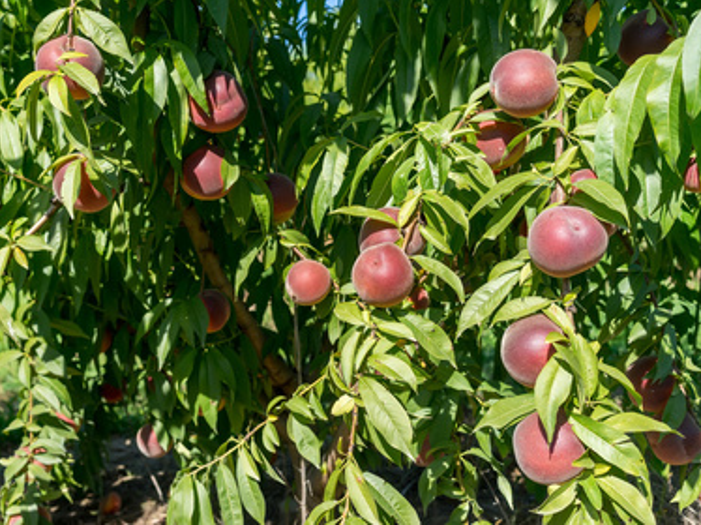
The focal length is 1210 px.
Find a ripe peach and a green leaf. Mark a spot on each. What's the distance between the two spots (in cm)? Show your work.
Ripe peach: pixel (566, 240), depth ≈ 104.1 cm
Green leaf: pixel (666, 102), depth ≈ 96.8 cm
Offset across the image ≈ 12.7 cm
Depth offset = 104.1 − 96.8 = 7.3 cm
Straight-line distance = √(offset across the image² + depth offset²) = √(12.7² + 7.3²) = 14.6 cm
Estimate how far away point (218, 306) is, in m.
1.553
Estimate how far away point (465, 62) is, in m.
1.378
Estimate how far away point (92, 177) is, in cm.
124.8
